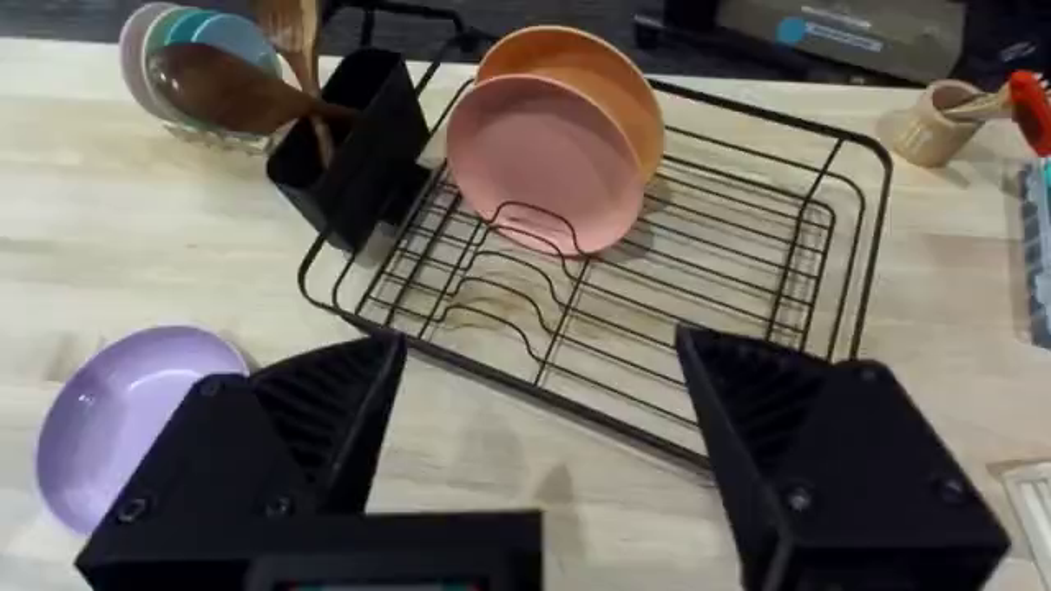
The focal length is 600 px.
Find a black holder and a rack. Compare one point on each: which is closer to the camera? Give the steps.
Black holder: pixel (355, 194), depth ≈ 50.0 cm
Rack: pixel (743, 260), depth ≈ 55.3 cm
Compare the depths: 50.0 < 55.3
Closer to the camera: black holder
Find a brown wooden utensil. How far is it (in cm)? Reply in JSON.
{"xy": [209, 82], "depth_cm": 38.3}
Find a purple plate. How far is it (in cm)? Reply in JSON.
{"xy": [122, 394], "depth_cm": 52.5}
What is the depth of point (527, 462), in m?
0.482
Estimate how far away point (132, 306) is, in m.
0.564
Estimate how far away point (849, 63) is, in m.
1.818
